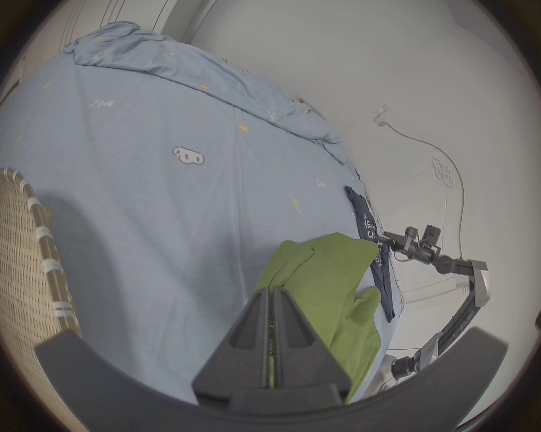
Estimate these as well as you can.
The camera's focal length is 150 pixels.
Find the distance between the point at x=358, y=115 and the point at x=229, y=174. (in centimeters) Tell me briefly.
=> It comes to 147.7 centimeters.
Guess how far the point at x=229, y=174 is from the lens. (in centimeters) Tell me briefly.
=> Approximately 24.8 centimeters.
What's the length of the vector from the point at x=336, y=213 to the point at x=386, y=309? (in centimeters) Tell me briefly.
=> Straight line: 46.2 centimeters.
Say which is nearer to the lens: the point at x=219, y=316 or the point at x=361, y=138. Tell me briefly.
=> That would be the point at x=219, y=316.
what is distance between the point at x=361, y=138 and the point at x=183, y=97
(in centimeters) Tell me briefly.
=> About 127.3 centimeters, straight-line.
